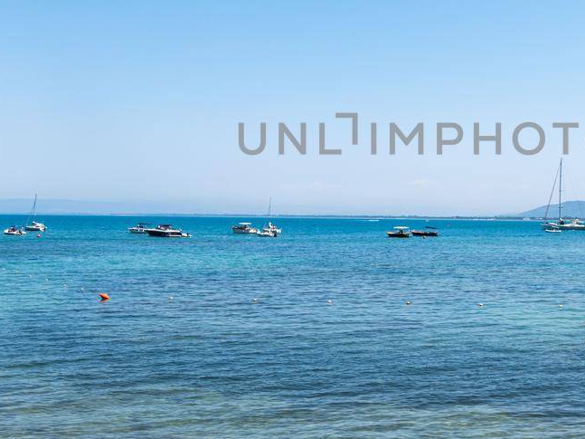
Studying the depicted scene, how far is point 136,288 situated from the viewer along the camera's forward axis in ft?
193

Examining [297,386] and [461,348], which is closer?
[297,386]

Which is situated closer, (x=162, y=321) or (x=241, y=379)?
(x=241, y=379)

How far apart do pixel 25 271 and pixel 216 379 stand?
51.2 m

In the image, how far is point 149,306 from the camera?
1872 inches

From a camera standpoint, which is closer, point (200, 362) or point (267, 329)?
point (200, 362)

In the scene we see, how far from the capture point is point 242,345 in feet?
109

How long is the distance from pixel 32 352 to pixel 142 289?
2540 centimetres

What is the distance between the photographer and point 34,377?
2794 cm

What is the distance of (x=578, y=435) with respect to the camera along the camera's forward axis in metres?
19.2

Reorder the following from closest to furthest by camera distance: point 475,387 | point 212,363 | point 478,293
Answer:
point 475,387, point 212,363, point 478,293

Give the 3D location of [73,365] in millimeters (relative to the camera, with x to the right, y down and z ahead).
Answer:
(-7127, 4819, 30046)

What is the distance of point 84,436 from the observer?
20.6m

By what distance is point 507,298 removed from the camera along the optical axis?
49941mm

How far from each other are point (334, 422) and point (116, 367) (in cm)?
1083

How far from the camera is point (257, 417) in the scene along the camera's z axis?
21696 mm

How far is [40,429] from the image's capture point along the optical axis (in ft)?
70.2

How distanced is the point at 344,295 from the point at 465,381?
89.4 ft

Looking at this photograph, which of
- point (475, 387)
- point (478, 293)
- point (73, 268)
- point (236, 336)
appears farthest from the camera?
point (73, 268)

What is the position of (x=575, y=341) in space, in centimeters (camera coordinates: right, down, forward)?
(1187, 521, 3334)

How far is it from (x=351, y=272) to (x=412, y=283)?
11961mm

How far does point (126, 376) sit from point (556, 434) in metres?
14.0

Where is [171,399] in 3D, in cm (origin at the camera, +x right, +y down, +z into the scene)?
(-316, 491, 2414)
